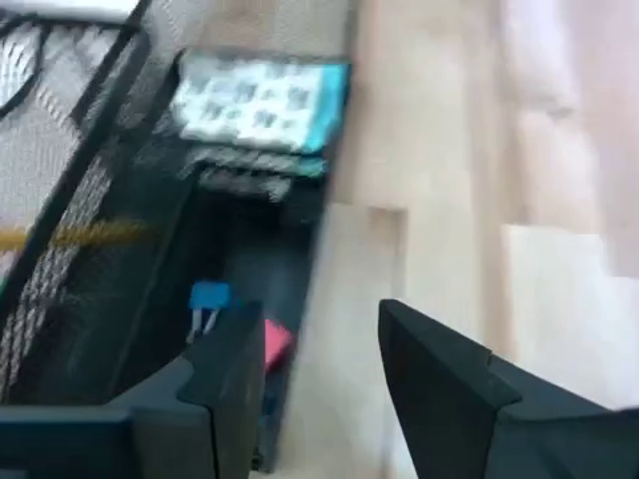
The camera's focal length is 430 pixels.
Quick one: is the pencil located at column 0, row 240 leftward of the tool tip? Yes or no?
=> yes
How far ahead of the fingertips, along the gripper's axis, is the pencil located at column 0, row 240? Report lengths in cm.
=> 1.1 cm
